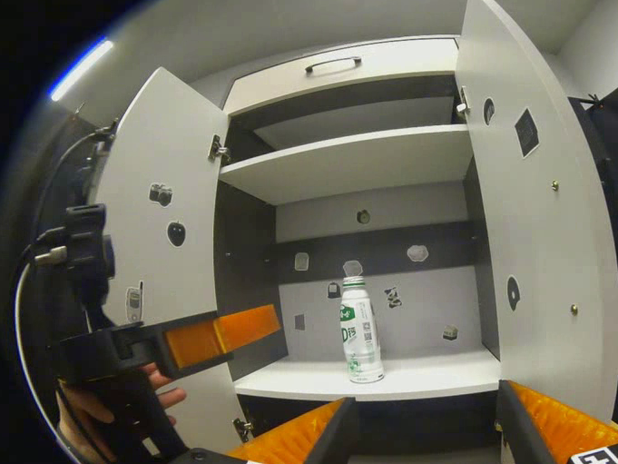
[request] Would you say the spot at pixel (312, 137) is behind the spot at pixel (577, 399), depth-wise, from the camera's view?
(A) Yes
(B) No
[reply] A
[request] Between the spot at pixel (502, 286) and the spot at pixel (505, 153), which is nearer the lens?
(A) the spot at pixel (505, 153)
(B) the spot at pixel (502, 286)
[reply] A
[request] The spot at pixel (338, 77) vs the spot at pixel (464, 212): is the first one nearer the camera?
(A) Yes
(B) No
[reply] A
